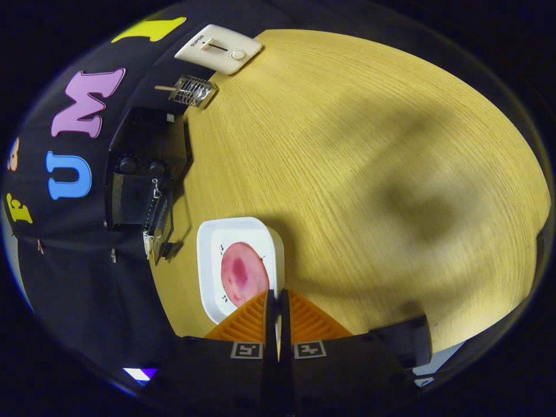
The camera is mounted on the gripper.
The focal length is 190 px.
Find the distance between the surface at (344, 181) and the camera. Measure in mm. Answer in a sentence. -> The surface at (344, 181) sits about 170 mm away.
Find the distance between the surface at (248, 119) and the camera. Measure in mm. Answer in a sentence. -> The surface at (248, 119) sits about 271 mm away.
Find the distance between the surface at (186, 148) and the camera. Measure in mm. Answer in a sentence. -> The surface at (186, 148) sits about 430 mm away.
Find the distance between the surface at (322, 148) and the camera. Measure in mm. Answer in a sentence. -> The surface at (322, 148) sits about 187 mm away.
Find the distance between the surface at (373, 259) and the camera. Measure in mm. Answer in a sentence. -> The surface at (373, 259) sits about 148 mm away.
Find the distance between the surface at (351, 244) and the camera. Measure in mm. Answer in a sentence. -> The surface at (351, 244) sits about 163 mm away.
